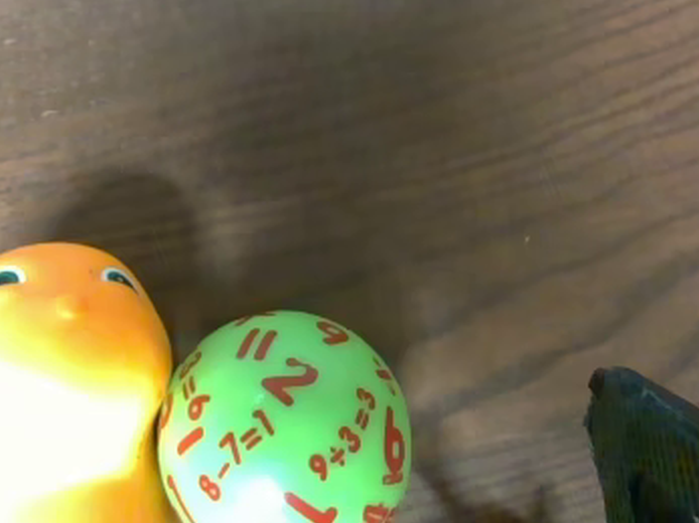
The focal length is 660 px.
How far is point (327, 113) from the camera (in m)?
0.232
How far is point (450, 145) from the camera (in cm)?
22.9
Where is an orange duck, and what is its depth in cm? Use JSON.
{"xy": [51, 359], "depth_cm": 15.1}
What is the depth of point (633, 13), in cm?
24.0
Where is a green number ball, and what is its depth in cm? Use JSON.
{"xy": [287, 427], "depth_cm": 14.6}
